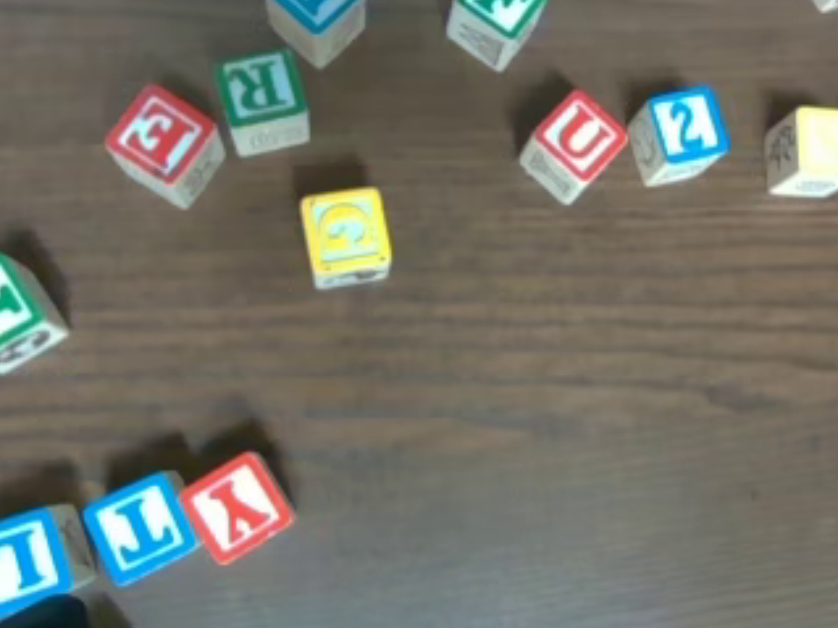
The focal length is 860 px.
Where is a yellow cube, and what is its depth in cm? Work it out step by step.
Position in the image: (345, 222)
Opposite edges: (338, 193), (355, 281)
Size in pixels = √((355 - 338)² + (281 - 193)²) = 90 px
True size ≈ 3.4 cm
Depth = focal length · true size / size in pixels = 860 · 3.4 / 90 = 32.5 cm
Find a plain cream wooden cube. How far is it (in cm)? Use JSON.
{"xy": [810, 148], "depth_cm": 36.6}
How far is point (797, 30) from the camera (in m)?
0.409
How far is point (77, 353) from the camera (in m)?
0.328
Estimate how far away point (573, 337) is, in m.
0.367
